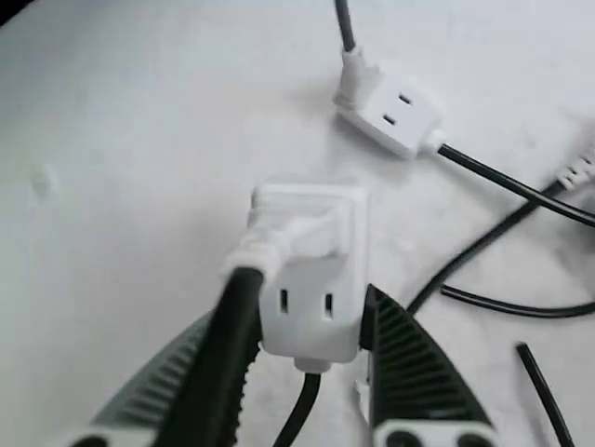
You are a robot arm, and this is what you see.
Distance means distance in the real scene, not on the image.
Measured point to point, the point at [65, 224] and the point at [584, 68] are 29.6 centimetres apart.
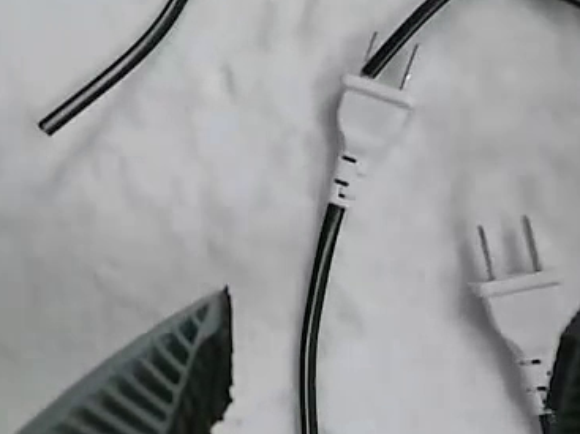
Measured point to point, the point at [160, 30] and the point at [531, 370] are 14.8 centimetres apart.
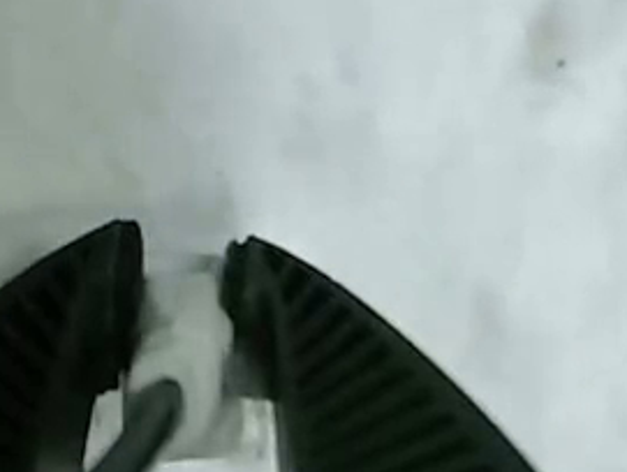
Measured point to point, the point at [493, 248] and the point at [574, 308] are 1.4 centimetres apart.
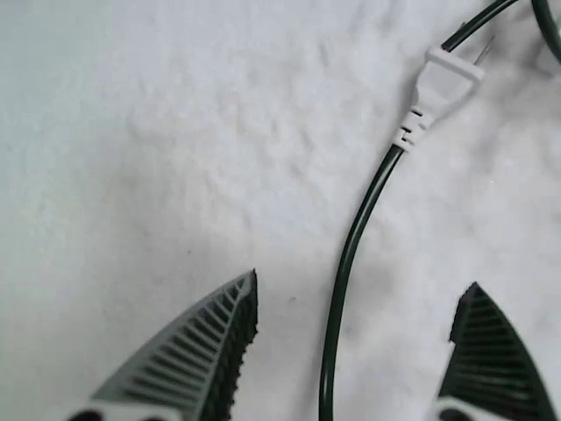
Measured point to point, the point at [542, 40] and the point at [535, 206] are 6.3 centimetres apart.
